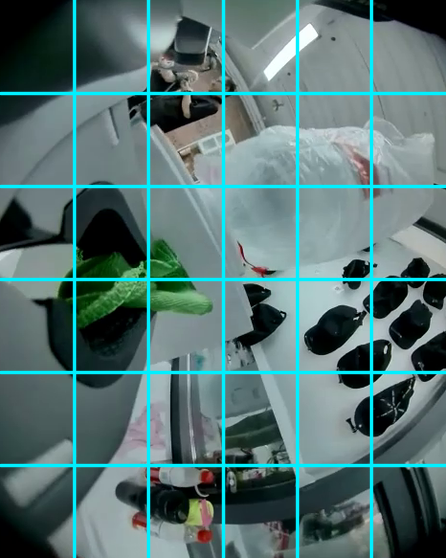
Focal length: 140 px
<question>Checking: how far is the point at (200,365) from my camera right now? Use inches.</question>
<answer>29.3 inches</answer>
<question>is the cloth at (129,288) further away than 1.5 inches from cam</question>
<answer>yep</answer>
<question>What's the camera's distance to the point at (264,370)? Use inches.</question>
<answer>19.7 inches</answer>
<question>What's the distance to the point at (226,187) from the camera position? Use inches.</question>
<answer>7.3 inches</answer>
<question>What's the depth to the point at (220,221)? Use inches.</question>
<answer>7.2 inches</answer>
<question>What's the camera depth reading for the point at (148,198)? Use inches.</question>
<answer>3.8 inches</answer>
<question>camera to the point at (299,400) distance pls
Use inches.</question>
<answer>14.4 inches</answer>
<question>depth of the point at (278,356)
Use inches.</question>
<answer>20.5 inches</answer>
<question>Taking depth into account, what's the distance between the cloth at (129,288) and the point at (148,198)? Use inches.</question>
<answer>2.8 inches</answer>
